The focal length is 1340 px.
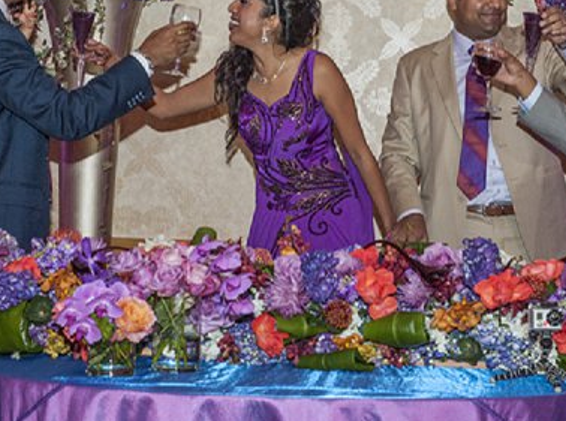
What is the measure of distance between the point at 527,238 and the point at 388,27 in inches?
67.2

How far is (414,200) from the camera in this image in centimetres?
473

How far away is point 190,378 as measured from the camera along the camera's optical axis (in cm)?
279

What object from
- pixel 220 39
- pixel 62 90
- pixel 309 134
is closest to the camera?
pixel 62 90

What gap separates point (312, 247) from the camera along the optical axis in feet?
14.9

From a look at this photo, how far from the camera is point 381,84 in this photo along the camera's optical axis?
6.11 metres

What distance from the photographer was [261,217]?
462cm

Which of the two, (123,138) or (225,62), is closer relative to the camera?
(225,62)

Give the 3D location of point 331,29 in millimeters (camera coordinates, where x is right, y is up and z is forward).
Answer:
(222, 825, 6108)

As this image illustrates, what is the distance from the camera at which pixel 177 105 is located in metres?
4.76

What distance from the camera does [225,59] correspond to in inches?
187

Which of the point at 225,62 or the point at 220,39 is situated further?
the point at 220,39

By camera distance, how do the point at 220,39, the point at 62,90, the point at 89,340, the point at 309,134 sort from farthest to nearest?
1. the point at 220,39
2. the point at 309,134
3. the point at 62,90
4. the point at 89,340

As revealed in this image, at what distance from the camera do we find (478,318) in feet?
9.31

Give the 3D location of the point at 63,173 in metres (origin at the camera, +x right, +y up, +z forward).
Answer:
(-0.86, 0.15, 5.28)

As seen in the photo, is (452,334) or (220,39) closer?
(452,334)

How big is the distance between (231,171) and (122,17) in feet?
4.07

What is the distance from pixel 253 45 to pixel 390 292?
190cm

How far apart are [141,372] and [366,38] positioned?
3.51m

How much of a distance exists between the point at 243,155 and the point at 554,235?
1816mm

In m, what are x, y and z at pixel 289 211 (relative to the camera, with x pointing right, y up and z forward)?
(0.02, 0.00, 4.56)

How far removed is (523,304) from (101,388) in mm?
901

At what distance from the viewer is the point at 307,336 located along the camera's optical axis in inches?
113
